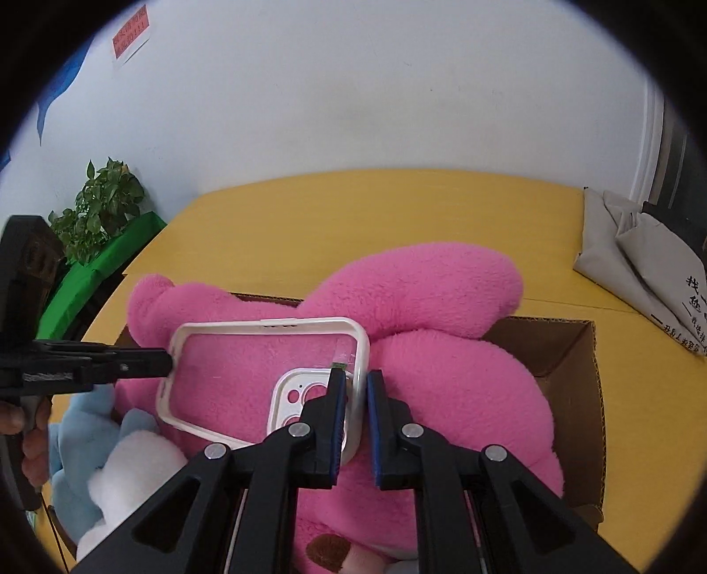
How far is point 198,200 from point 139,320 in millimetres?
778

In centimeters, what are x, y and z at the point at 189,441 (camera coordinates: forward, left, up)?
(15.2, 12.2, -9.7)

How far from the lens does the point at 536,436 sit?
0.309 feet

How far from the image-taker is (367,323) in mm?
150

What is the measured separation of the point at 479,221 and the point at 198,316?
1.363ft

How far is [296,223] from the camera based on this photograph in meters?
0.497

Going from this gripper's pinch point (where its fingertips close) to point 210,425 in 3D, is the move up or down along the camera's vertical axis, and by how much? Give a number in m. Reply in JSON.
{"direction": "down", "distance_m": 0.044}

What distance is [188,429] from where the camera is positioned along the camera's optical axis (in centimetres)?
14.8

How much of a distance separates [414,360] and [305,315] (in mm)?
72

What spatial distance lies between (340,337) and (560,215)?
49.8cm

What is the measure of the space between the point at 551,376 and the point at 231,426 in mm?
244

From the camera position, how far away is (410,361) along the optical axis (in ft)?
0.434

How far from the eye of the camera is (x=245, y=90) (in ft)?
1.647

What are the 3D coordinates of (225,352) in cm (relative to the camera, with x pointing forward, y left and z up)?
(17.1, 9.1, -3.1)

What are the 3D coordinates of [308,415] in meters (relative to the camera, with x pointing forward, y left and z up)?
(0.092, 0.018, -0.039)

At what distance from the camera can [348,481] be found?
111 mm

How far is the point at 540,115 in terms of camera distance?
392 millimetres

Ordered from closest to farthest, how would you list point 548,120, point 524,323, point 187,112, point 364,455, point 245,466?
point 245,466
point 364,455
point 524,323
point 548,120
point 187,112

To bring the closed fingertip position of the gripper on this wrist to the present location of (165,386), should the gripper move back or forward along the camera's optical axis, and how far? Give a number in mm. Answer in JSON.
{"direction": "forward", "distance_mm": 45}

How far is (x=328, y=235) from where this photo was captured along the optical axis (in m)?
0.446

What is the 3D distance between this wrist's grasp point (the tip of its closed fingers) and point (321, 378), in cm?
2.4

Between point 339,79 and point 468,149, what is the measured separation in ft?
1.162

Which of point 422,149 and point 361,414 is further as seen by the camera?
point 422,149

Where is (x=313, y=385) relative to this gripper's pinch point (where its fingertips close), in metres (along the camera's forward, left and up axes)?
(0.012, 0.025, -0.005)

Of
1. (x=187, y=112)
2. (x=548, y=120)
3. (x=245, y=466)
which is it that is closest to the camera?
(x=245, y=466)

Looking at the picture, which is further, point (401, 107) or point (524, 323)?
point (401, 107)

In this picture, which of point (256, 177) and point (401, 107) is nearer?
point (401, 107)
